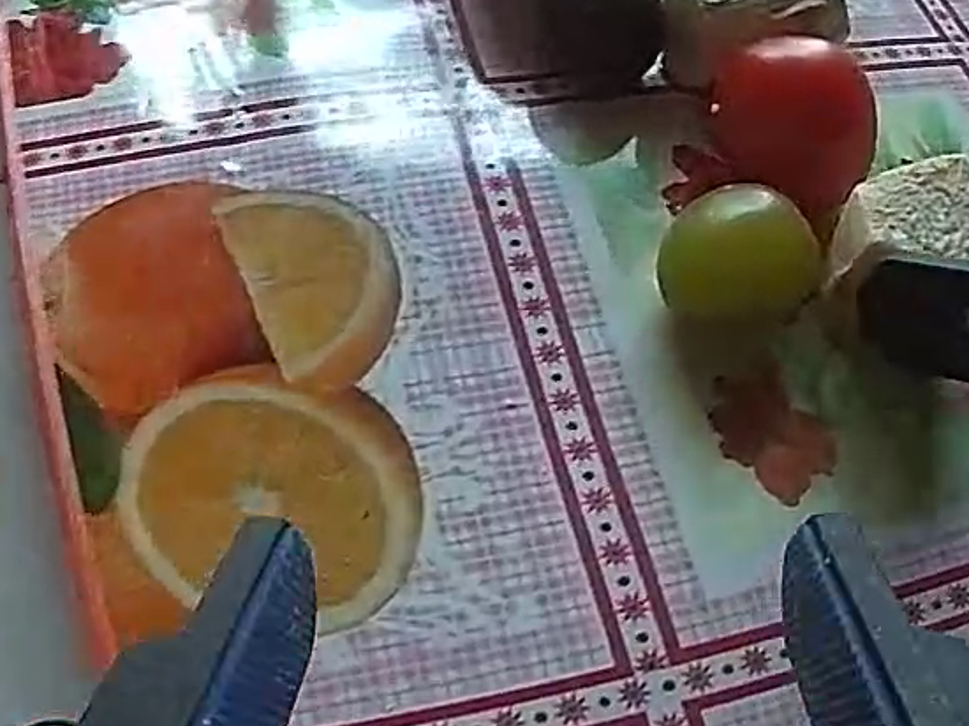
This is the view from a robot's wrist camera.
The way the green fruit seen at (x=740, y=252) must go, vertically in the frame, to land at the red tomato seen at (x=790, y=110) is up.
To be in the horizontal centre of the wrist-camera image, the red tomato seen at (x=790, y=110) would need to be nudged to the left.
